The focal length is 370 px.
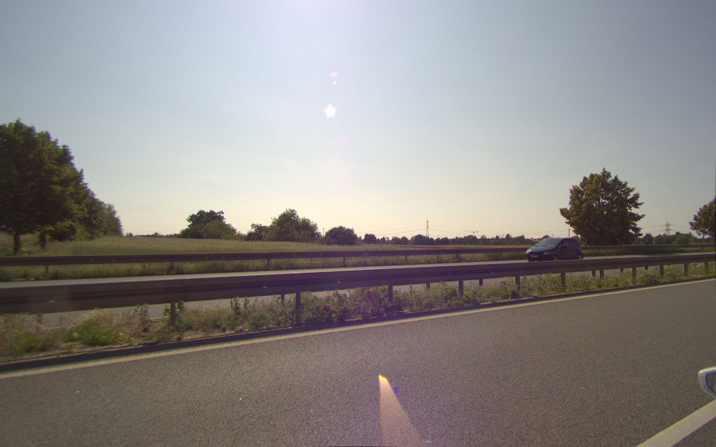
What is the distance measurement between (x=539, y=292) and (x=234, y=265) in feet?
39.8

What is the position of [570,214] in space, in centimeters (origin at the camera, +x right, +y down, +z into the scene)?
(2209, -122, 3867)

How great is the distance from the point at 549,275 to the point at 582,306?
350cm

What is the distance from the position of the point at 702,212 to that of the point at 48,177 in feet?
248

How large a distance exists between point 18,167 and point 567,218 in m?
46.1

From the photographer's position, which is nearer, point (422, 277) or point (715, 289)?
point (422, 277)

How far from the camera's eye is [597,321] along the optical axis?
6.05 meters

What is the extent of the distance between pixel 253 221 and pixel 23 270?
5429cm

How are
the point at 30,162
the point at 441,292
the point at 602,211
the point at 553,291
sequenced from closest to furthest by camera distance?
the point at 441,292 → the point at 553,291 → the point at 30,162 → the point at 602,211

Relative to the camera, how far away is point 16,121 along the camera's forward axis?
846 inches

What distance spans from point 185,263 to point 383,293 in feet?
36.3

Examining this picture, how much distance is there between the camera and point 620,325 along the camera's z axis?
585cm

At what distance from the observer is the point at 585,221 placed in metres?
37.9

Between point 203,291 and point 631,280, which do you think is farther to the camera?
point 631,280

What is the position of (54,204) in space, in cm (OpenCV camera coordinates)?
(-1823, -126, 2184)

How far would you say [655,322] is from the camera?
6108mm

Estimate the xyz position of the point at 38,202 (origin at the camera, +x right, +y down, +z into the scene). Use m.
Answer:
(-18.93, -1.37, 21.56)

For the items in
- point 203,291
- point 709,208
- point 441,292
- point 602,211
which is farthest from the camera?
point 709,208

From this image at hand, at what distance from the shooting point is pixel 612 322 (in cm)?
599

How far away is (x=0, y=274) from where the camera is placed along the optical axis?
1224cm

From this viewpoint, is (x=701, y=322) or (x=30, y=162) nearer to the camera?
(x=701, y=322)

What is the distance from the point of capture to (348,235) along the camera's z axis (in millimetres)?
45872

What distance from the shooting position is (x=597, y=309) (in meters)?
6.93
